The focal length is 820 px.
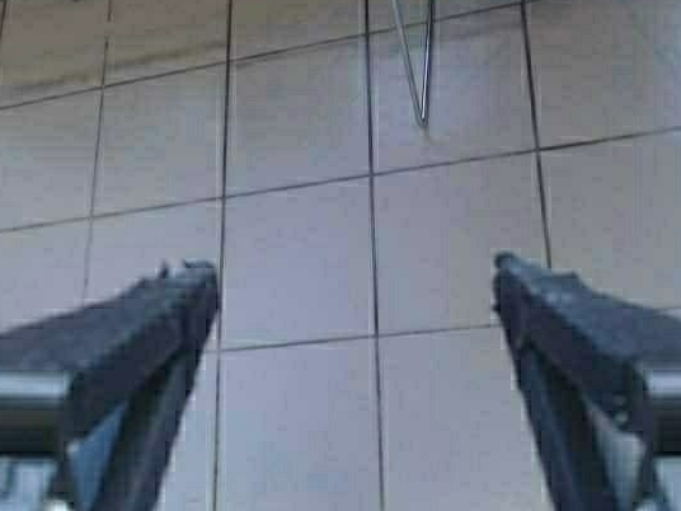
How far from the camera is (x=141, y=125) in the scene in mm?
1561

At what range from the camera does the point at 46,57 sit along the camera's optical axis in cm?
165.8

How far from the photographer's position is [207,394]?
1388 mm

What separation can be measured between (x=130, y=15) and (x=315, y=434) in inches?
35.49

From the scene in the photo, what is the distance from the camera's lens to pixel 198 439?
1.366 metres

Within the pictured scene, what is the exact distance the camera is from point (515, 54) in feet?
4.258

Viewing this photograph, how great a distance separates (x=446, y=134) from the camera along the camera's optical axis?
4.314 feet

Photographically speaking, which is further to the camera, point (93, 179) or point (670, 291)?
point (93, 179)

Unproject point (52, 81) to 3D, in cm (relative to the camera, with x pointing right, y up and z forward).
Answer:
(-57.0, 34.5, 163.7)

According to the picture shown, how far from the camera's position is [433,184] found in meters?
1.312

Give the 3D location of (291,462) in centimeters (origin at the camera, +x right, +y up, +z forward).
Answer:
(-7.6, -32.2, 129.0)

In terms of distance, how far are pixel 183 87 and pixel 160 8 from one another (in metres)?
0.182

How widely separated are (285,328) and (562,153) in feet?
1.728

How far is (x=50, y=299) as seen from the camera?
5.017 feet

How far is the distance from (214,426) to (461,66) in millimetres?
720

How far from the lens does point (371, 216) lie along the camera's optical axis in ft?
4.399

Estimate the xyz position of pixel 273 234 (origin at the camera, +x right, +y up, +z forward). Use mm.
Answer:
(-115, 37, 1424)

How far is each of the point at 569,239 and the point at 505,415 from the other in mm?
275

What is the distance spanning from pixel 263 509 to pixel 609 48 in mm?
893
